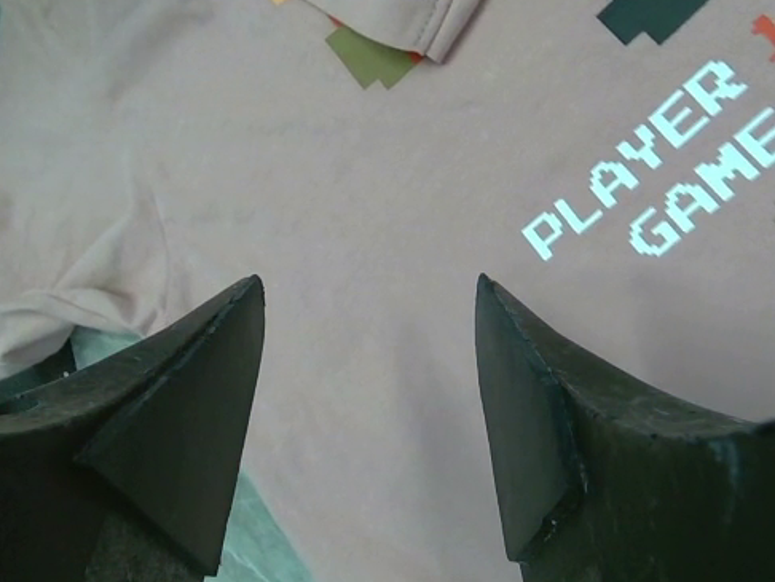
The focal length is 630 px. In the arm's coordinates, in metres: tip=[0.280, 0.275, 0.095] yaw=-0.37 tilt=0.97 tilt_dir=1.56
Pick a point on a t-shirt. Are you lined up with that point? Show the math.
T-shirt: at (637, 137)
Spot straight below the gripper: (477, 269)
Gap right in the image ≈ 0.052 m
Gap up in the image ≈ 0.043 m
Image right, in the arm's axes = (cos(yaw), sin(yaw)) = (cos(-0.37), sin(-0.37)) = (0.932, -0.362)
Image up, in the arm's axes = (-sin(yaw), cos(yaw)) = (0.362, 0.932)
Move = gap right * image right + gap up * image up = 0.052 * (0.932, -0.362) + 0.043 * (0.362, 0.932) = (0.064, 0.021) m
Goal = tip + move = (0.280, 0.275) + (0.064, 0.021) = (0.344, 0.296) m
Length of the move = sqrt(0.064^2 + 0.021^2) = 0.067 m
Lined up (within 0.02 m)? 0.067 >= 0.02, so no
